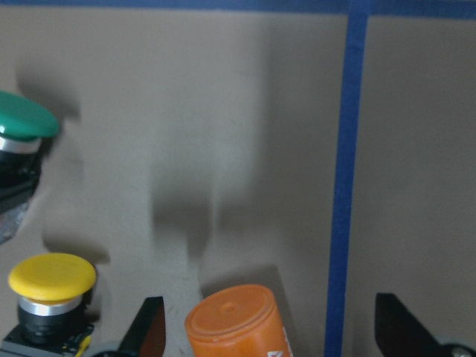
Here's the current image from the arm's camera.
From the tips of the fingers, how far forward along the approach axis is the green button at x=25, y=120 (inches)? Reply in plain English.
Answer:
The axial distance from the jaws to the green button at x=25, y=120 is 0.2 in.
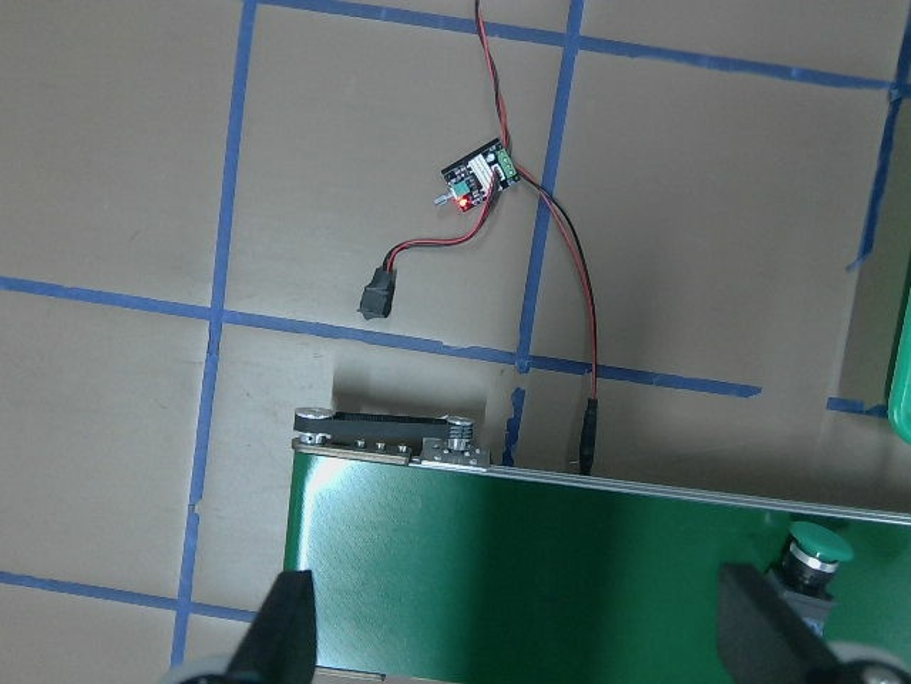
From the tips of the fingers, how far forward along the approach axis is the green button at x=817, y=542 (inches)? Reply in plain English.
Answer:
The axial distance from the jaws to the green button at x=817, y=542 is 9.8 in.
